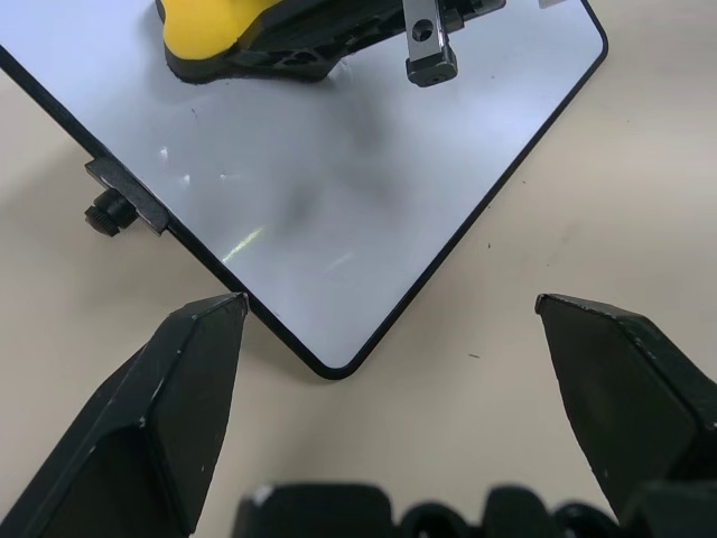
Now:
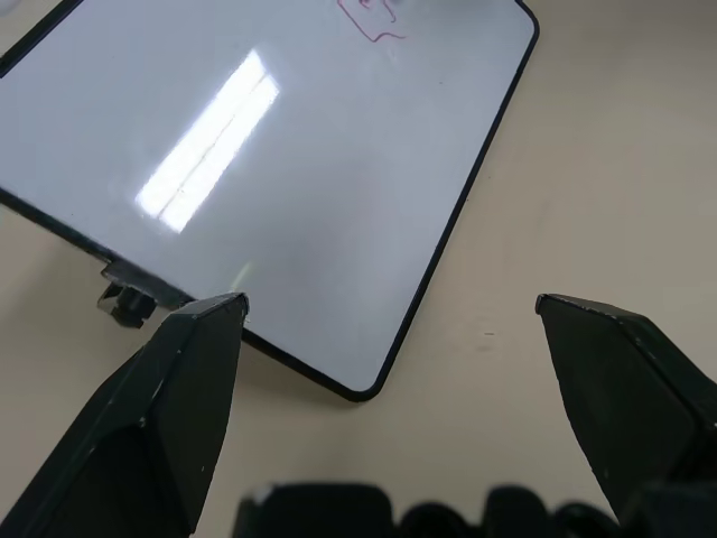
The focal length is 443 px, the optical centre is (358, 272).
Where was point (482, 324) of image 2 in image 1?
[478, 330]
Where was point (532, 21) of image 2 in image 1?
[602, 40]
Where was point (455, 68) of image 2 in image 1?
[512, 65]
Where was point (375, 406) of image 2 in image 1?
[348, 385]
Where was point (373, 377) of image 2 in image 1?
[350, 357]
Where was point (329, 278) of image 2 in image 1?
[329, 242]
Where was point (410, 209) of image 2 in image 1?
[431, 193]
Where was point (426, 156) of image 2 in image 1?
[461, 144]
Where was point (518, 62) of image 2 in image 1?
[579, 76]
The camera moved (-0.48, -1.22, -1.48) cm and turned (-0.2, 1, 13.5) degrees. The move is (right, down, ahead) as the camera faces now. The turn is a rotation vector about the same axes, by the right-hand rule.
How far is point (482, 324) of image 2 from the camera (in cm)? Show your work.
In image 1: (478, 330)
Lens distortion: small
Without the rotation = (478, 330) rotated by (0.2, -1, -13.5) degrees = (480, 300)
Parallax in y = 300 - 324 = -24 px
Pixels from centre = 300 - 272 = 28 px
Depth = (focal length × move down - pixels from centre × move ahead) / parallax = (443 × (-1.22) - 28 × (-1.48)) / (-24) = (-540.46 - (-41.44)) / (-24) = -499.02 / (-24) = 20.8 cm
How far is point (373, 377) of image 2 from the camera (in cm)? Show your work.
In image 1: (350, 357)
Lens distortion: small
Without the rotation = (350, 357) rotated by (0.2, -1, -13.5) degrees = (362, 356)
Parallax in y = 356 - 377 = -21 px
Pixels from centre = 356 - 272 = 84 px
Depth = (focal length × move down - pixels from centre × move ahead) / parallax = (443 × (-1.22) - 84 × (-1.48)) / (-21) = (-540.46 - (-124.32)) / (-21) = -416.14 / (-21) = 19.8 cm
